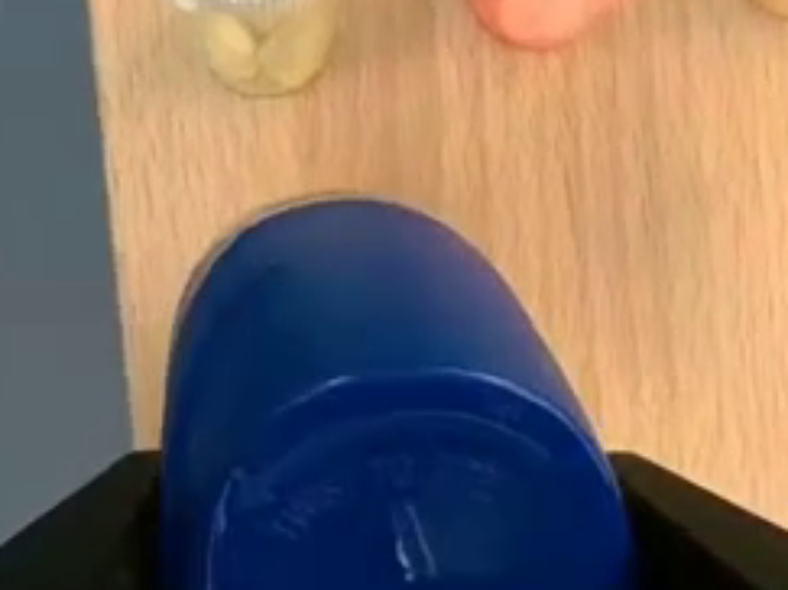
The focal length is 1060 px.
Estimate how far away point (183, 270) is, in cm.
17.4
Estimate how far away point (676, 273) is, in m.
0.175
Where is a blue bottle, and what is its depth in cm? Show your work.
Pixel: (397, 542)
Endpoints: (163, 552), (630, 552)
Size in the image = 630 - 163 = 467 px
Actual size ≈ 3.8 cm
Distance from the camera = focal length * actual size / size in the image = 1060 * 3.8 / 467 = 8.6 cm
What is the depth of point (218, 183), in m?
0.174
